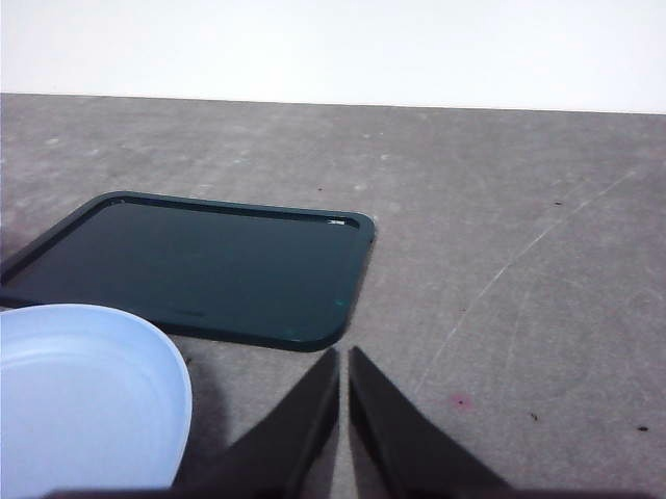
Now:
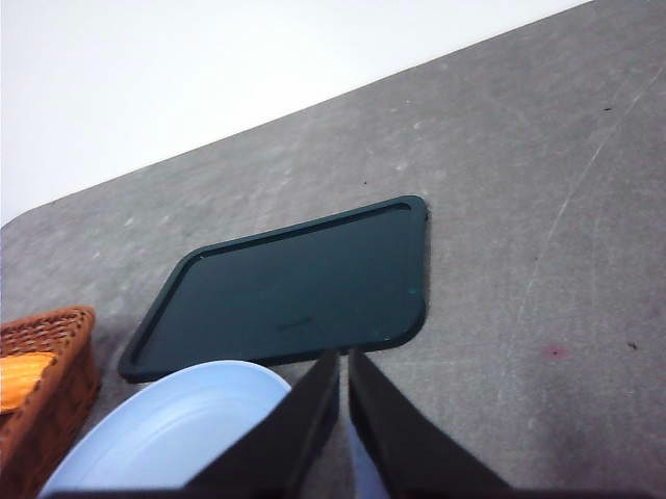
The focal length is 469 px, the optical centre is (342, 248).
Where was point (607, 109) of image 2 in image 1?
[557, 203]
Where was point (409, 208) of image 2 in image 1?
[357, 226]
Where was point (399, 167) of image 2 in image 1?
[357, 187]
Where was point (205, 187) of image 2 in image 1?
[150, 137]
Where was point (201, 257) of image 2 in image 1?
[121, 201]
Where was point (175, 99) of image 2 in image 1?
[151, 40]
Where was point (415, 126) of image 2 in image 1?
[382, 157]
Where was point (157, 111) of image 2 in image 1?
[127, 45]
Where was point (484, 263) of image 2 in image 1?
[415, 299]
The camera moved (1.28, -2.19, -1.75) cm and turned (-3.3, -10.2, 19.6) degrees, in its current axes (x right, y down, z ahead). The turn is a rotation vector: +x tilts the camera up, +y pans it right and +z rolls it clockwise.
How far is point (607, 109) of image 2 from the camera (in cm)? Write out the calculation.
In image 1: (557, 203)
Lens distortion: small
With the camera's turn undone = (557, 203) rotated by (3.3, 10.2, -19.6) degrees = (633, 77)
Disparity in y = 77 - 109 = -32 px
Pixels from centre = 77 - 248 = -171 px
Depth = (focal length * move down - pixels from centre * move ahead) / disparity = (469 * (-2.19) - (-171) * (-1.75)) / (-32) = (-1027.11 - 299.25) / (-32) = -1326.36 / (-32) = 41.4 cm
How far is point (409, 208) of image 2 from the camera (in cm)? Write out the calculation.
In image 1: (357, 226)
Lens distortion: small
With the camera's turn undone = (357, 226) rotated by (3.3, 10.2, -19.6) degrees = (427, 180)
Disparity in y = 180 - 208 = -28 px
Pixels from centre = 180 - 248 = -68 px
Depth = (focal length * move down - pixels from centre * move ahead) / disparity = (469 * (-2.19) - (-68) * (-1.75)) / (-28) = (-1027.11 - 119) / (-28) = -1146.11 / (-28) = 40.9 cm
